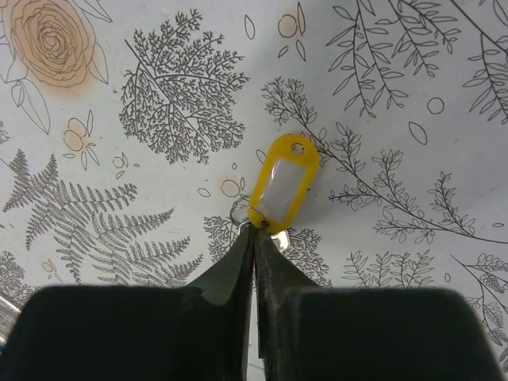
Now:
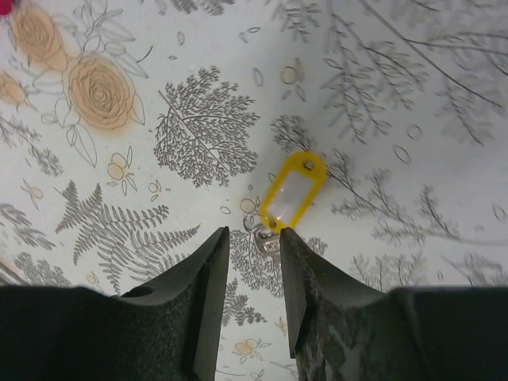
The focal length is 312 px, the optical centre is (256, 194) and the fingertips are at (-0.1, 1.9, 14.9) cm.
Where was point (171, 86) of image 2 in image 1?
[140, 35]
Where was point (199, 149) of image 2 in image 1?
[174, 117]
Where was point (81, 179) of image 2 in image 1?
[32, 149]
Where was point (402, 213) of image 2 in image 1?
[411, 203]
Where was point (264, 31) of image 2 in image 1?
out of view
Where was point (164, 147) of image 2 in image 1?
[132, 112]
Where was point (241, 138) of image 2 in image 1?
[226, 105]
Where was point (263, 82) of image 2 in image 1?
[254, 33]
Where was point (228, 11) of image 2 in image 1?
out of view
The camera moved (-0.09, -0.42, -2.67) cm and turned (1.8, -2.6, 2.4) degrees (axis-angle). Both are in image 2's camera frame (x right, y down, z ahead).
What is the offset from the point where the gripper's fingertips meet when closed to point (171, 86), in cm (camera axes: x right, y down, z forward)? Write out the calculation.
Match in image 1: (140, 35)
Lens distortion: small
Corrected for the turn = (140, 35) rotated by (-1.8, 2.6, -2.4) degrees = (151, 54)
Disparity in y = 54 - 86 = -32 px
Pixels from centre = 54 - 194 = -140 px
Depth = (focal length * move down - pixels from centre * move ahead) / disparity = (312 * (-0.42) - (-140) * (-2.67)) / (-32) = (-131.04 - 373.8) / (-32) = -504.84 / (-32) = 15.8 cm
Right of the camera = (x - centre x) * depth / focal length = (171 - 256) * 15.8 / 312 = -4.3 cm
Down from the camera = (y - centre y) * depth / focal length = (86 - 194) * 15.8 / 312 = -5.5 cm
Offset = (right, down, depth) - fingertips = (-4.3, -5.5, 15.8) - (-0.1, 1.9, 14.9) = (-4.2, -7.4, 0.9) cm
Between the fingers? no
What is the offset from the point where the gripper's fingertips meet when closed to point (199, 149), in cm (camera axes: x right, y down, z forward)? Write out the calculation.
Match in image 1: (174, 117)
Lens distortion: small
Corrected for the turn = (174, 117) rotated by (-1.8, 2.6, -2.4) degrees = (187, 131)
Disparity in y = 131 - 149 = -18 px
Pixels from centre = 131 - 194 = -63 px
Depth = (focal length * move down - pixels from centre * move ahead) / disparity = (312 * (-0.42) - (-63) * (-2.67)) / (-18) = (-131.04 - 168.21) / (-18) = -299.25 / (-18) = 16.6 cm
Right of the camera = (x - centre x) * depth / focal length = (199 - 256) * 16.6 / 312 = -3.0 cm
Down from the camera = (y - centre y) * depth / focal length = (149 - 194) * 16.6 / 312 = -2.4 cm
Offset = (right, down, depth) - fingertips = (-3.0, -2.4, 16.6) - (-0.1, 1.9, 14.9) = (-2.9, -4.3, 1.7) cm
Between the fingers? no
